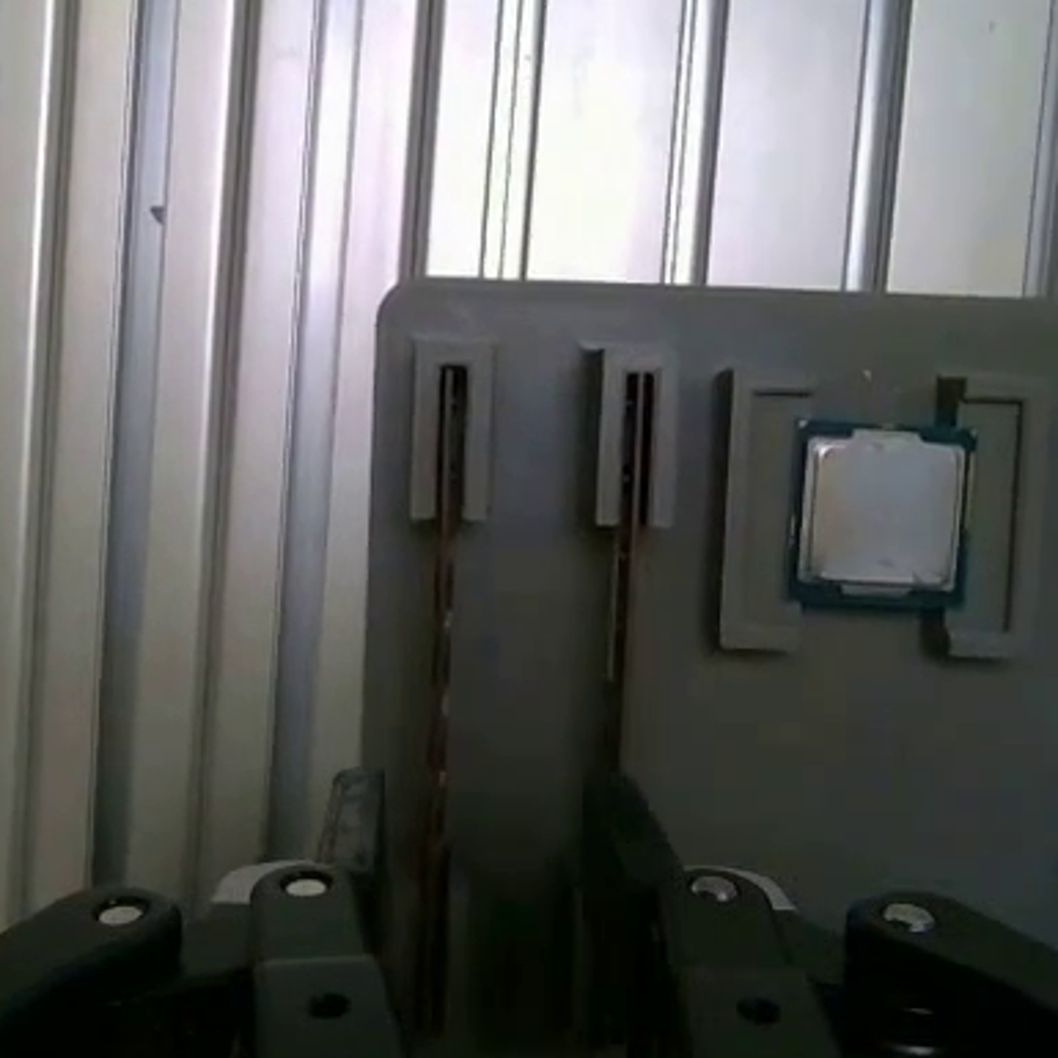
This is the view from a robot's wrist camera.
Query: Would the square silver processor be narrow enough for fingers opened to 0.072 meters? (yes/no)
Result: yes
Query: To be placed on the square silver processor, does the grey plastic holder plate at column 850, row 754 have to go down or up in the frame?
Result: up
